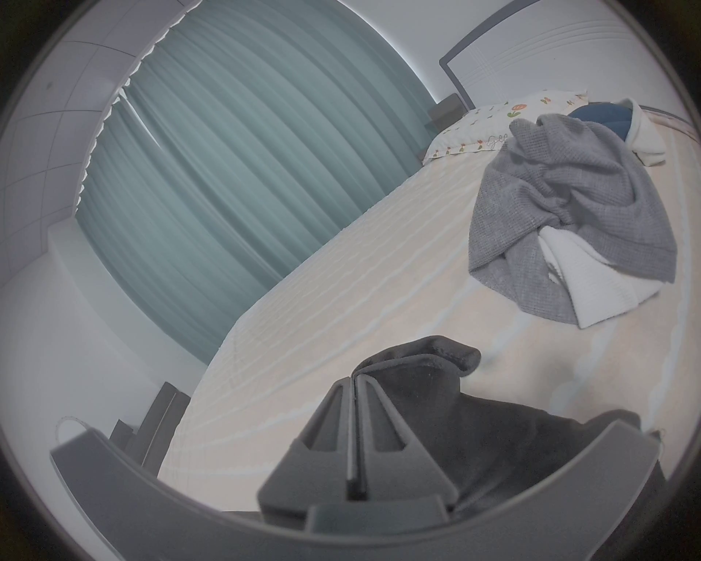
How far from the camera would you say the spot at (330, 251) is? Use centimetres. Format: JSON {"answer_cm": 80.7}
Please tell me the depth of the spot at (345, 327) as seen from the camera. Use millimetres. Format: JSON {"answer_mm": 330}
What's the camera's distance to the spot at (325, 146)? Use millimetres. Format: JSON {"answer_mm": 1042}
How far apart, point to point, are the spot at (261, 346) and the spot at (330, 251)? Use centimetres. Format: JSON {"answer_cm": 46.8}
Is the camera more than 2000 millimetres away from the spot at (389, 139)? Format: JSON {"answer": false}
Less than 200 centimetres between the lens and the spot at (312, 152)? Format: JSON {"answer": true}
